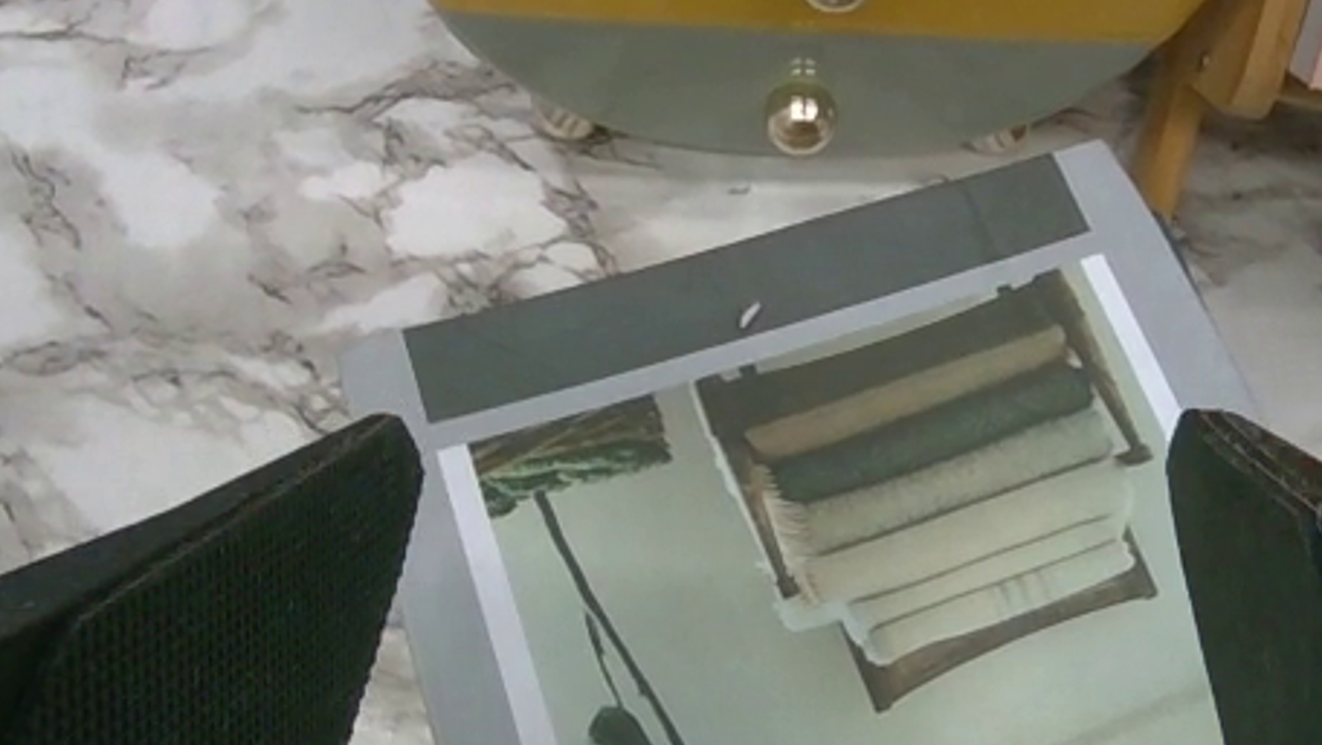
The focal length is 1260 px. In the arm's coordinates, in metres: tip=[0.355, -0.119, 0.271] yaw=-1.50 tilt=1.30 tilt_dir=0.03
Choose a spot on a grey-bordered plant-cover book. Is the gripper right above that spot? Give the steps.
Grey-bordered plant-cover book: pixel (792, 601)
Where the gripper would land: (747, 560)
Offset right in the picture ≈ 0.008 m
Offset up in the picture ≈ -0.007 m
Picture right, in the arm's axes = (cos(yaw), sin(yaw)) = (cos(-1.50), sin(-1.50)) = (0.071, -0.997)
Picture up, in the arm's axes = (-sin(yaw), cos(yaw)) = (0.997, 0.071)
Move = offset right × picture right + offset up × picture up = 0.008 × (0.071, -0.997) + (-0.007) × (0.997, 0.071) = (-0.006, -0.008) m
Target = tip + move = (0.355, -0.119) + (-0.006, -0.008) = (0.349, -0.127) m
Distance to move = √((-0.006)² + (-0.008)²) = 0.010 m
Lined up (within 0.02 m)? 0.010 < 0.02, so yes
